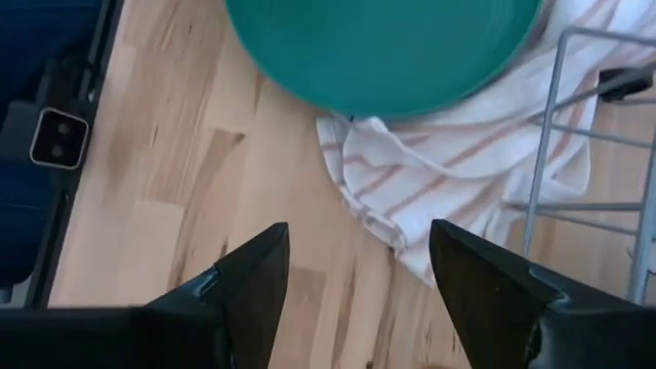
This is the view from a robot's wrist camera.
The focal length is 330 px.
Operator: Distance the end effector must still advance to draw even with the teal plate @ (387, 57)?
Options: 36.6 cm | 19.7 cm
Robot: 19.7 cm
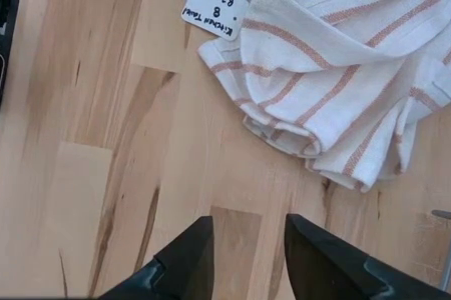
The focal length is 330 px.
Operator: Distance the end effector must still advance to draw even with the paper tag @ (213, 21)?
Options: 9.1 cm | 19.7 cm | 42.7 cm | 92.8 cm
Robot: 19.7 cm
